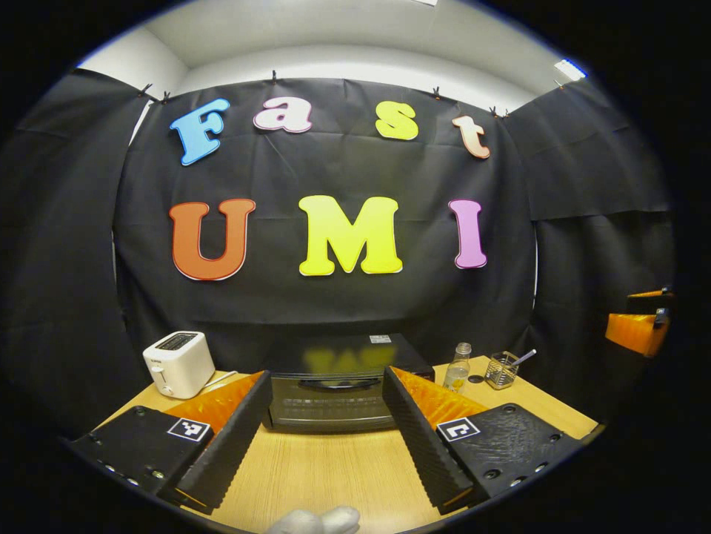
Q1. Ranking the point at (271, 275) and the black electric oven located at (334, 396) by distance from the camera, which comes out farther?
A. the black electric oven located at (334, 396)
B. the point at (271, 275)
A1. B

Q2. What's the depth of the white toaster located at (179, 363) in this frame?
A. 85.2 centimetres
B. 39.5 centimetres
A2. B

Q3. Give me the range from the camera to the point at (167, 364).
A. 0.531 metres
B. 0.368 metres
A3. B

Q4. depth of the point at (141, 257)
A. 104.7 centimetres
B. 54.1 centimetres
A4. B

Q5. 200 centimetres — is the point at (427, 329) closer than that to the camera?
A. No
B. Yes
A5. B

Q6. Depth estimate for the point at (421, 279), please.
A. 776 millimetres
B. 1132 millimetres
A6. A

